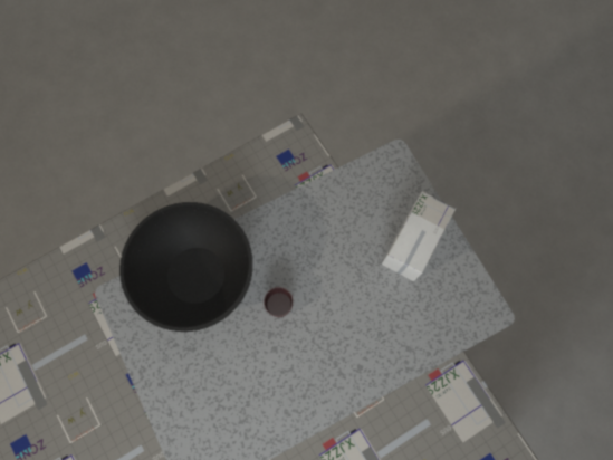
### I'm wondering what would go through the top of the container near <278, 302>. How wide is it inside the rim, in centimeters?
4 centimetres

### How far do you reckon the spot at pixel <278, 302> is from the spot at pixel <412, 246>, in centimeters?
20 centimetres

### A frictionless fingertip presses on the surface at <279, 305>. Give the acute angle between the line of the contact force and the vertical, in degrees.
0 deg

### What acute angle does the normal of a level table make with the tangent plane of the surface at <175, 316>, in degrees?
40 deg

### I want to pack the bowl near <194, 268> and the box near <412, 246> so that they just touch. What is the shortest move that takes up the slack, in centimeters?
18 centimetres

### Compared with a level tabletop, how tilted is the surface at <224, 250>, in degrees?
40 deg

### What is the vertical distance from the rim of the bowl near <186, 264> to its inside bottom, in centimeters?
6 centimetres

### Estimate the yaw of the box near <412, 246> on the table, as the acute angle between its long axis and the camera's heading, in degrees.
27 deg

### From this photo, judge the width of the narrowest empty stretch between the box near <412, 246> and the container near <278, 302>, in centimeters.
14 centimetres

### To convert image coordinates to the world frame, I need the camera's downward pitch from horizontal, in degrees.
73 deg

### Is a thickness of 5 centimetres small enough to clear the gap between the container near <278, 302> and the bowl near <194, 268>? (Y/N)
N

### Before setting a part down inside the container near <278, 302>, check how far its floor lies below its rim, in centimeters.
3 centimetres

